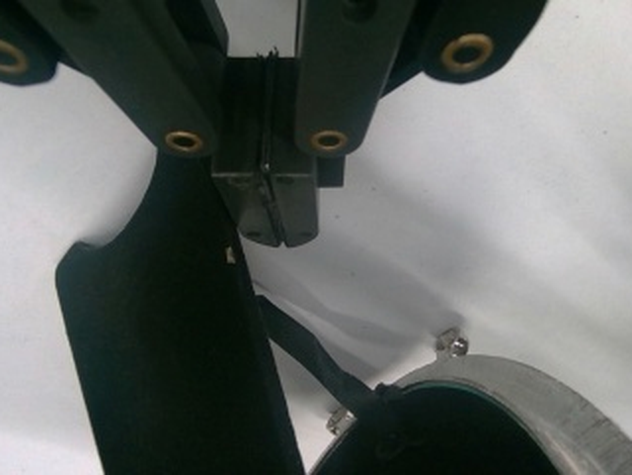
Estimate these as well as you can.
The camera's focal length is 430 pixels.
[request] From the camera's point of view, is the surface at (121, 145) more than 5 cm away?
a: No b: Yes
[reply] b: Yes
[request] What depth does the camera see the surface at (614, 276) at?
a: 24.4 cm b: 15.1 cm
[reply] b: 15.1 cm
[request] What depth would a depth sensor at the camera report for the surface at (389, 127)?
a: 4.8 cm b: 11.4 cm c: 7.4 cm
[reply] b: 11.4 cm
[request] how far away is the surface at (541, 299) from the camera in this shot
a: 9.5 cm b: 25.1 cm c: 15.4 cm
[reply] c: 15.4 cm
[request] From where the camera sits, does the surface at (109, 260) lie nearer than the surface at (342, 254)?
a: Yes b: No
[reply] a: Yes
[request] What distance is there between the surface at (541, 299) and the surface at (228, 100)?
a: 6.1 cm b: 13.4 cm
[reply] b: 13.4 cm
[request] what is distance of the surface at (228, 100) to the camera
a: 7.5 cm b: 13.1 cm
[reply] a: 7.5 cm
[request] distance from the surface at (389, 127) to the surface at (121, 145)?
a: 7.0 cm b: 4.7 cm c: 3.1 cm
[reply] a: 7.0 cm
